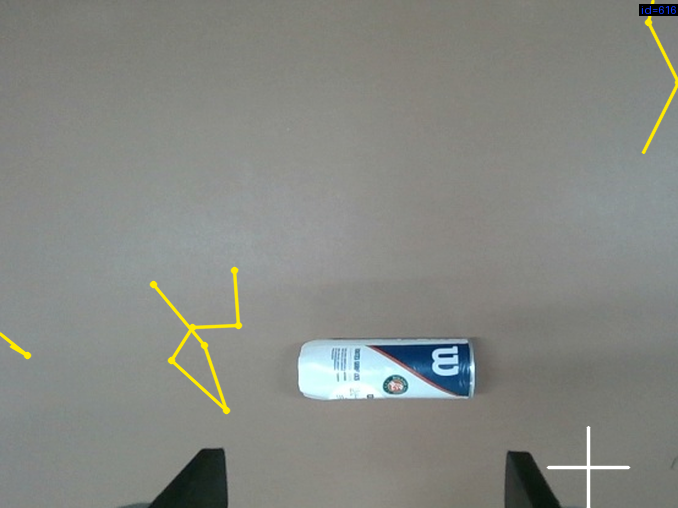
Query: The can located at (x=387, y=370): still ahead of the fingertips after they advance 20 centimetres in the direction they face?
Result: yes
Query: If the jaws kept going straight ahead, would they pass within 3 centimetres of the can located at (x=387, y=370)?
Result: no
